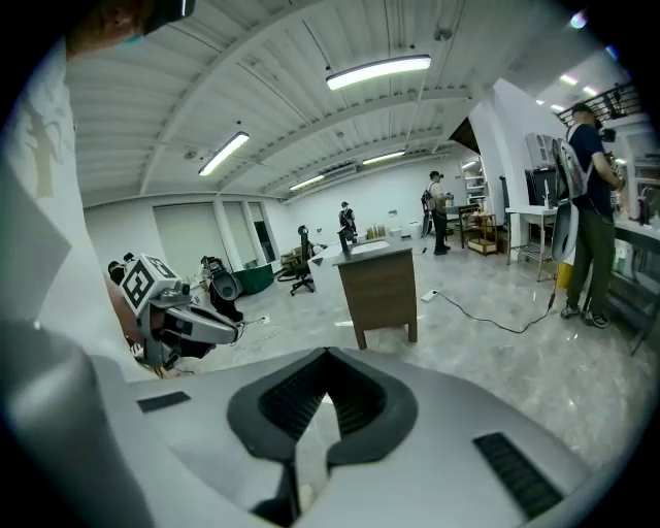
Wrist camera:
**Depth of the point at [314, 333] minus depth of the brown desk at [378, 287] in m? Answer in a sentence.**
The point at [314, 333] sits deeper in the scene than the brown desk at [378, 287], by 0.59 m.

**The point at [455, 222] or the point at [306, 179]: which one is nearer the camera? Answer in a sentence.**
The point at [455, 222] and the point at [306, 179] differ in depth, and the closer of them is the point at [455, 222].

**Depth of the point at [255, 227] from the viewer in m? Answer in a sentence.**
From where the picture was taken, the point at [255, 227] is about 4.57 m away.

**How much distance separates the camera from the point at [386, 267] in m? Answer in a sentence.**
The point at [386, 267] lies at roughly 0.91 m from the camera.

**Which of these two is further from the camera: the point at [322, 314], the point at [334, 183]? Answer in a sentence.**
Between the point at [334, 183] and the point at [322, 314], the one that lies farther from the camera is the point at [334, 183].

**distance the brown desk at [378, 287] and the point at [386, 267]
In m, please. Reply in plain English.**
Straight-line distance, the brown desk at [378, 287] to the point at [386, 267]: 0.14 m.

